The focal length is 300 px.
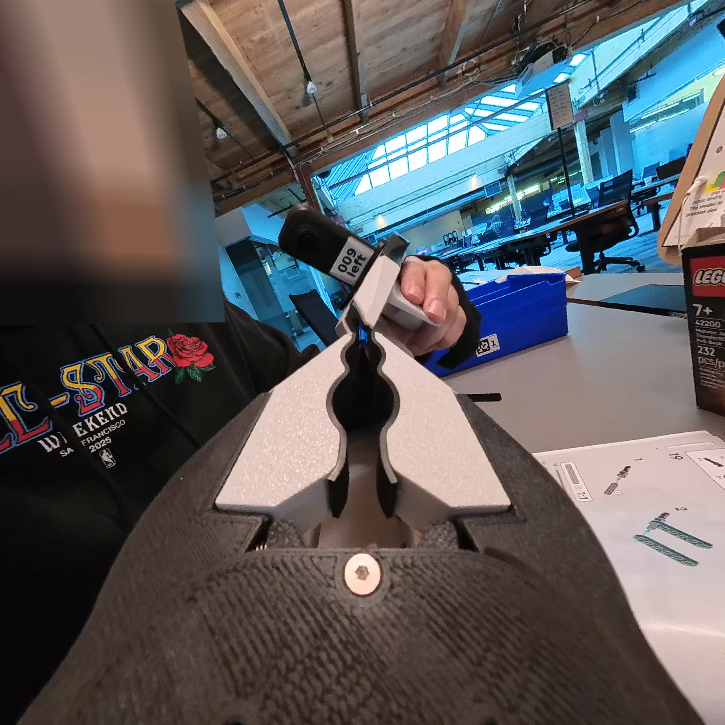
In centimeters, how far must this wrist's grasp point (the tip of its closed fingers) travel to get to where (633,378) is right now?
35.6

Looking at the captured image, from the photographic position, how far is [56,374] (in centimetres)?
23.8

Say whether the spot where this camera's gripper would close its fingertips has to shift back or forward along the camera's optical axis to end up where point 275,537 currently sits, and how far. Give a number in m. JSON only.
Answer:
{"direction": "back", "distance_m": 0.095}

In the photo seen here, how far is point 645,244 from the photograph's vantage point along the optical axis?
4086 mm

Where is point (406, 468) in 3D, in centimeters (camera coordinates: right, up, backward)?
(1.0, -2.5, -7.1)

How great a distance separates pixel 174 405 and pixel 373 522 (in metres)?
0.225

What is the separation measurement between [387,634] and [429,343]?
0.728ft

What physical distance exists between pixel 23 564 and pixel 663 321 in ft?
2.329

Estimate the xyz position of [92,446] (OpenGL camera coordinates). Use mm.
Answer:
(-214, -67, -242)

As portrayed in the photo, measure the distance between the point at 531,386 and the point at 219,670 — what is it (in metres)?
0.434

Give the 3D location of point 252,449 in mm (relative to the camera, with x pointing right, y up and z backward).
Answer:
(-27, -22, -76)

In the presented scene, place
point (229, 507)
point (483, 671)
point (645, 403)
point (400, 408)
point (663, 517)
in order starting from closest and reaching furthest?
point (483, 671)
point (229, 507)
point (400, 408)
point (663, 517)
point (645, 403)

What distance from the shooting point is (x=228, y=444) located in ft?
0.253

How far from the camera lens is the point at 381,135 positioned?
15.720 ft

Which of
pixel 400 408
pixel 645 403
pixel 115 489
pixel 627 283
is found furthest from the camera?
pixel 627 283

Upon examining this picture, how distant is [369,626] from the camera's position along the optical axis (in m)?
0.044

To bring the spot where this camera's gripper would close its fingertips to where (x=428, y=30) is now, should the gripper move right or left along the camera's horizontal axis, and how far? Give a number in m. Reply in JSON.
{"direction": "right", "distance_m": 0.803}

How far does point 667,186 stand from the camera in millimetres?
4031

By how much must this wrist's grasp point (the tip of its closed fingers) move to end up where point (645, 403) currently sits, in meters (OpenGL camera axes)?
(0.275, -0.054, -0.142)

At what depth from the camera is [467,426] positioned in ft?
0.272

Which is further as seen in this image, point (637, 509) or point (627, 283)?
point (627, 283)

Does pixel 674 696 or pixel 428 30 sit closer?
pixel 674 696

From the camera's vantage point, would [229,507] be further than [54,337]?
No

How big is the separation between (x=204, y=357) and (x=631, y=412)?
0.450m

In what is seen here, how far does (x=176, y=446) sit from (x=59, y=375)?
0.105m

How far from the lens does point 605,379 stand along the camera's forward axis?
357 mm

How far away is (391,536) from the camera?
0.838 feet
